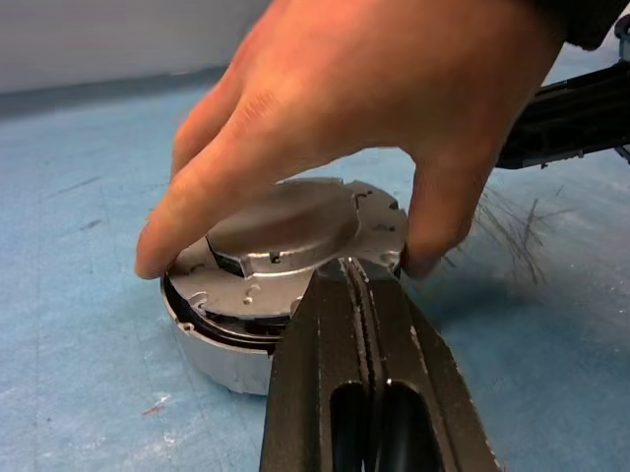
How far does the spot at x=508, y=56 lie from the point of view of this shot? 9.3 cm.
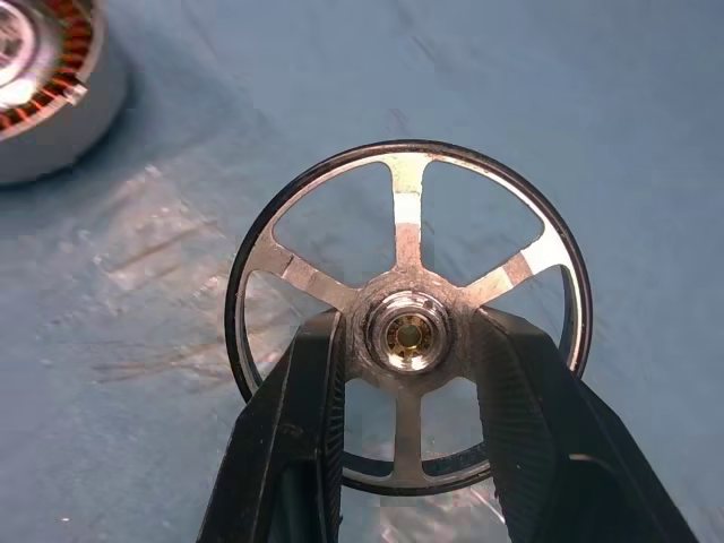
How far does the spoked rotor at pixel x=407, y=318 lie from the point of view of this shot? 9.8 cm.
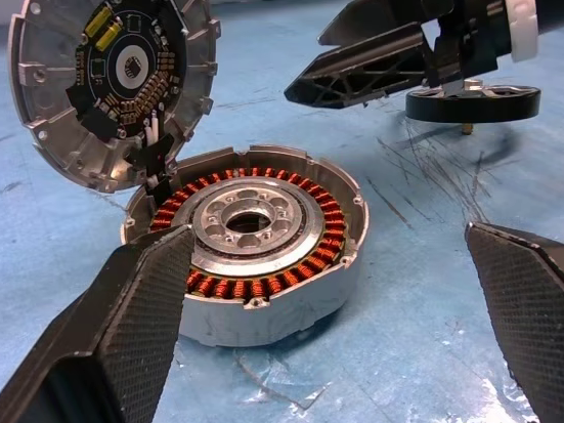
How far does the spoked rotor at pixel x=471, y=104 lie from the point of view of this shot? 23.8 cm.
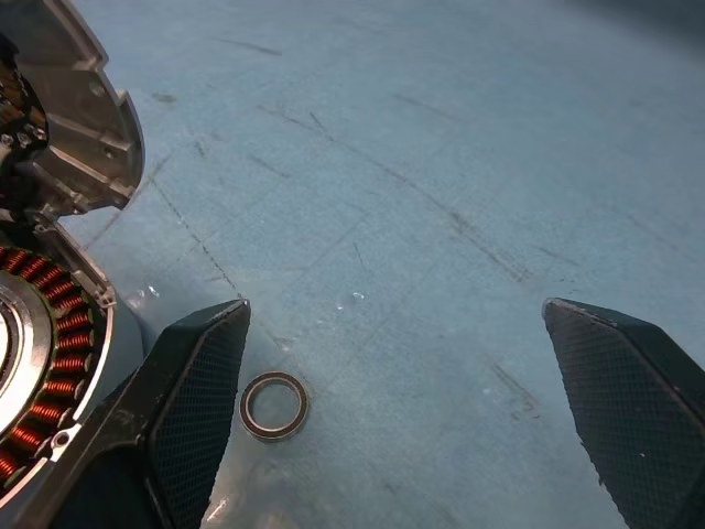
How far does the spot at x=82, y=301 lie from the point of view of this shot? 11.8 cm.
